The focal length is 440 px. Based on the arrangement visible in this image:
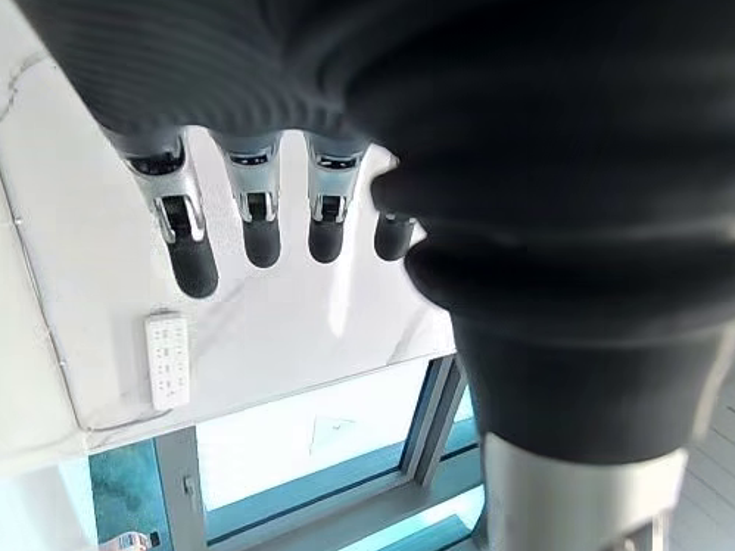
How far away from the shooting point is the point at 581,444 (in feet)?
0.206

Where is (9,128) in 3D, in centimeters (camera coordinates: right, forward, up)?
(-44.2, 54.2, 18.1)

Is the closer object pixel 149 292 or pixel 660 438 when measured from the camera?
pixel 660 438

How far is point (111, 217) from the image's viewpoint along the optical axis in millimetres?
651

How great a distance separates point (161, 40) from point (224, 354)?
0.886 m

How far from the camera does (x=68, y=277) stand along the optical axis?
66.5 centimetres

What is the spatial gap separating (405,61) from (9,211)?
71.1 cm

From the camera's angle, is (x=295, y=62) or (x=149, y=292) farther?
(x=149, y=292)

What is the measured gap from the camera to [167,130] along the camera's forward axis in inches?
3.49

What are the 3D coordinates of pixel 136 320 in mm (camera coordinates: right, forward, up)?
(-403, 760, -78)

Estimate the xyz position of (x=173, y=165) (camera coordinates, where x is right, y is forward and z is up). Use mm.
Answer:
(-51, 115, 28)

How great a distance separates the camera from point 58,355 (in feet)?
2.355

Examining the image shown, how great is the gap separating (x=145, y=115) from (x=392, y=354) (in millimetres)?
1074

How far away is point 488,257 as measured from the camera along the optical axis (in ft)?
0.203

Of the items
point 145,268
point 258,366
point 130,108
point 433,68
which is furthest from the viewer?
point 258,366

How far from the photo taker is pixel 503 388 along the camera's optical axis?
0.066 meters

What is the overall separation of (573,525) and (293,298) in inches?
33.09

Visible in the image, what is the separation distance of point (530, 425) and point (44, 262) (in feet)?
2.487

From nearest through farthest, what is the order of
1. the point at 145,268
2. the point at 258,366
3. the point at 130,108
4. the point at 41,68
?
the point at 130,108 < the point at 41,68 < the point at 145,268 < the point at 258,366

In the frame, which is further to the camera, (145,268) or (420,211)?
(145,268)

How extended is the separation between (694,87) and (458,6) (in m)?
0.023

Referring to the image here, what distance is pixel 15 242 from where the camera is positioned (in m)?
0.569

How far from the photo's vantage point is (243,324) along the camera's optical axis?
34.24 inches
